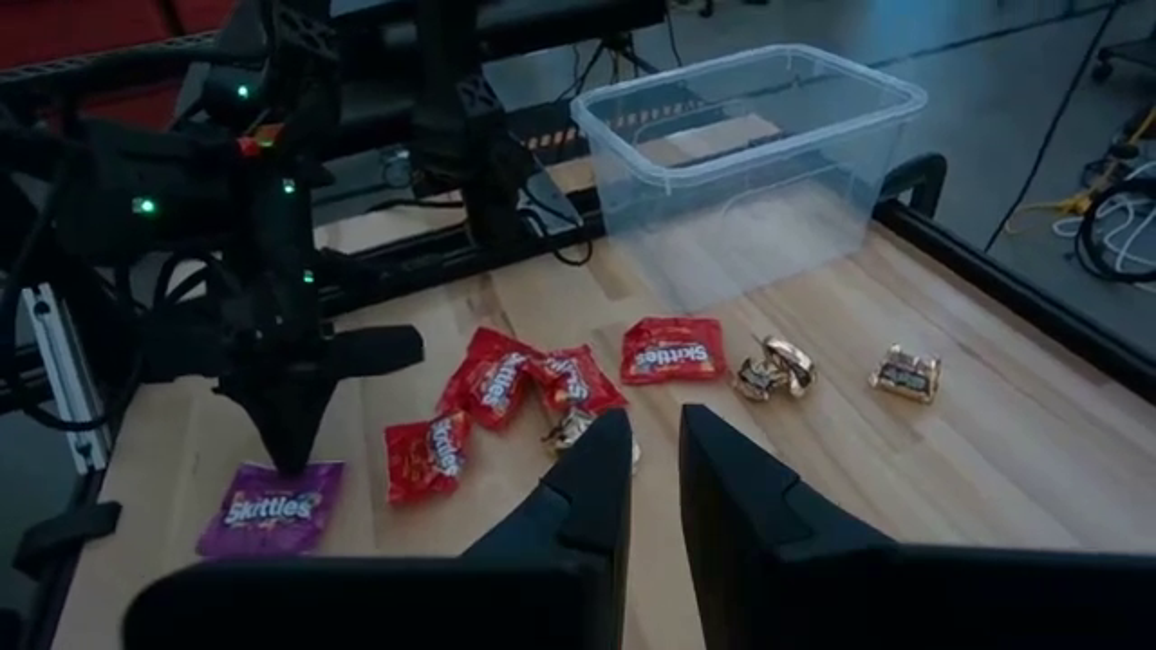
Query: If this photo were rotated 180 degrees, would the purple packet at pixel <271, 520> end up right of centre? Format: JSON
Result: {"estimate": "yes"}
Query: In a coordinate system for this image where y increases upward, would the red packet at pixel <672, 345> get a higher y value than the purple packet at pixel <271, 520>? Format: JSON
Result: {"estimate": "yes"}
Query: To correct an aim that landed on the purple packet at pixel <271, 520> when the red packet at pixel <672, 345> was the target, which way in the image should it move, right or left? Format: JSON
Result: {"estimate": "right"}
